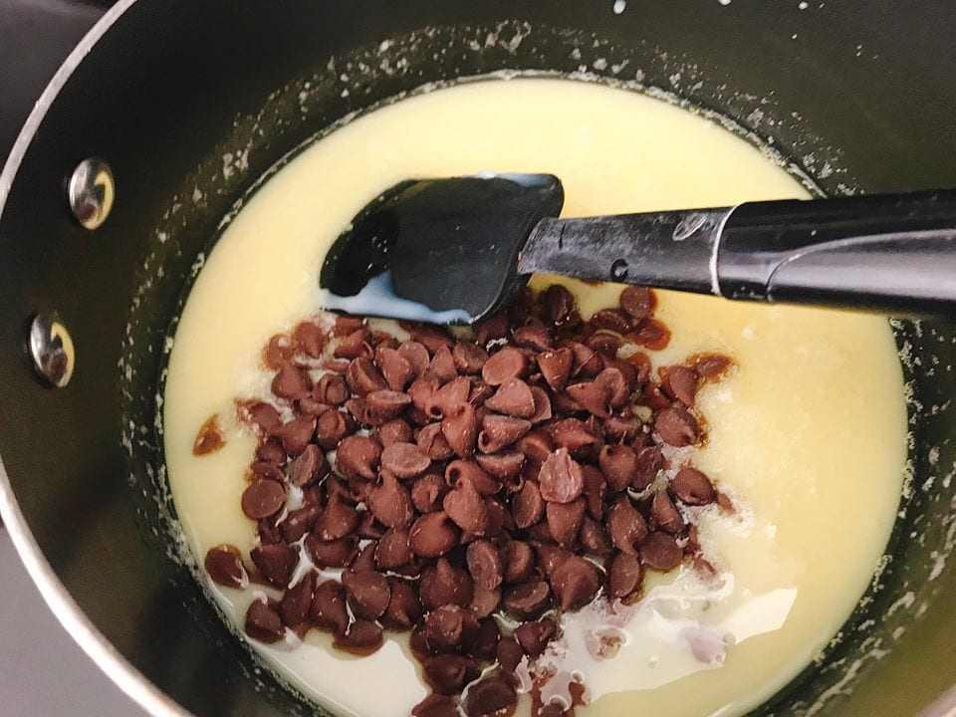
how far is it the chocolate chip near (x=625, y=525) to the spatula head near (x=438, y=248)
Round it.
8cm
